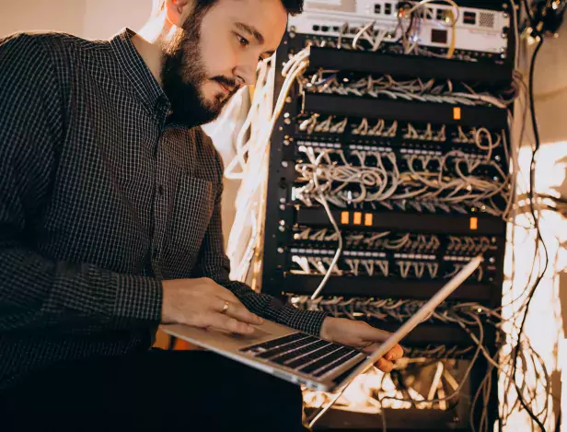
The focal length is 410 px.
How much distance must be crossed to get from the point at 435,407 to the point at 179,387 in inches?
36.9

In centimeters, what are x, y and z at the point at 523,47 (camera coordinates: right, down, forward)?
(75, -53, 128)

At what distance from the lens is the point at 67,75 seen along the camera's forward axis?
0.73 m

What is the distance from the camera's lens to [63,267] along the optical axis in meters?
0.62

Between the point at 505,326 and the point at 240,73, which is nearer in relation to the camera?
the point at 240,73

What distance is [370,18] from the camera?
1.16m

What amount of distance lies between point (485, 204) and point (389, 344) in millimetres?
738

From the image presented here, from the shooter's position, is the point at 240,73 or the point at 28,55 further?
the point at 240,73

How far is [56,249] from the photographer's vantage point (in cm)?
73

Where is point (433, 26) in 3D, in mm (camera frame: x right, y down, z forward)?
(433, -549, 1186)

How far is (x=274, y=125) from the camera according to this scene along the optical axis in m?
1.16

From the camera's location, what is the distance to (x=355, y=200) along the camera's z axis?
114 centimetres

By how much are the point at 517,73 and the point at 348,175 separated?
599mm

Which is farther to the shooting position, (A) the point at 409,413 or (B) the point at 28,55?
(A) the point at 409,413

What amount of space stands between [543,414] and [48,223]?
1.37 m

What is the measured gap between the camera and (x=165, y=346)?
121 centimetres

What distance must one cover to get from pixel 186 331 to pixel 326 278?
1.84 ft

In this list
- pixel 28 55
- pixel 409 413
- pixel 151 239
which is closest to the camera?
pixel 28 55

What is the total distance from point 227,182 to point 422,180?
0.81 metres

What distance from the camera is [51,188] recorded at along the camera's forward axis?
732 millimetres

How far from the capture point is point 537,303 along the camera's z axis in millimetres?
1242

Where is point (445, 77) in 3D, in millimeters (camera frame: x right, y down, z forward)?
(451, -385, 1142)

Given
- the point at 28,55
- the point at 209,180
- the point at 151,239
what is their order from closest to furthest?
the point at 28,55 → the point at 151,239 → the point at 209,180
